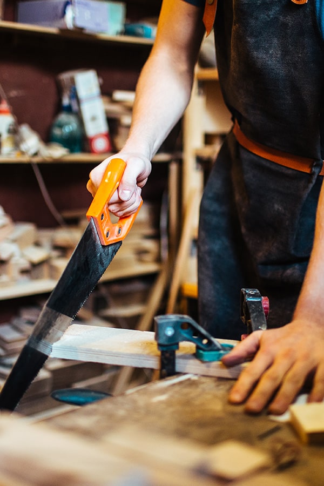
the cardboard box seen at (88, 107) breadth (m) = 0.08
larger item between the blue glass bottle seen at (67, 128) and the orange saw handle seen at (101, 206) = blue glass bottle
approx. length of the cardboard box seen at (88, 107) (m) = 0.27
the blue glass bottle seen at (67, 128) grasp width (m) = 0.10
